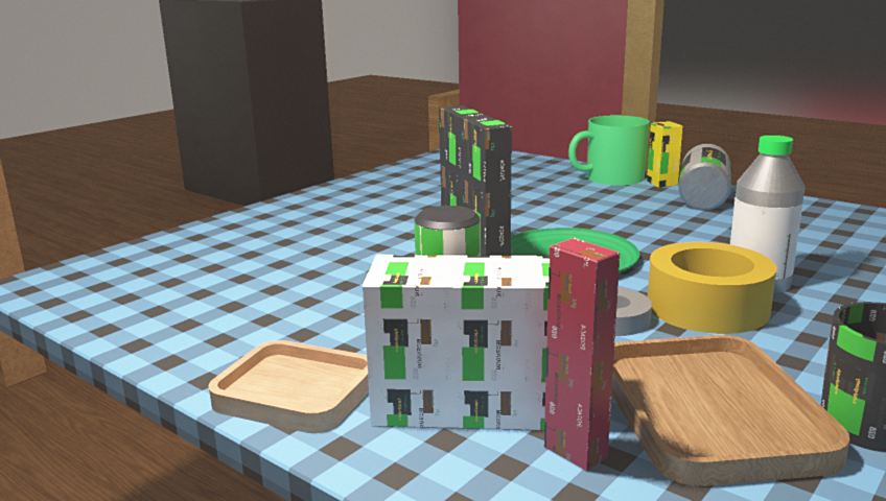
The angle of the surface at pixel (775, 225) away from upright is 0°.
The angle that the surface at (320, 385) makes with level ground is 0°.
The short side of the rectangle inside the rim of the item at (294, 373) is 8.3 centimetres.
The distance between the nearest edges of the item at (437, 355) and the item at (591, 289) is 0.5 centimetres.
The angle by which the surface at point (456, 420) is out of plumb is 0°.
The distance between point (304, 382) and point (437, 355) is 13.5 centimetres.
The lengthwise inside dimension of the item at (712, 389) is 16.2 centimetres.
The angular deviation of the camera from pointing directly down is 70°.
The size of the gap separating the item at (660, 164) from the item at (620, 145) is 0.5 centimetres.
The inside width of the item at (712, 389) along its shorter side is 12.2 centimetres.
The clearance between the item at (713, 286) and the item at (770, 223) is 0.7 centimetres.
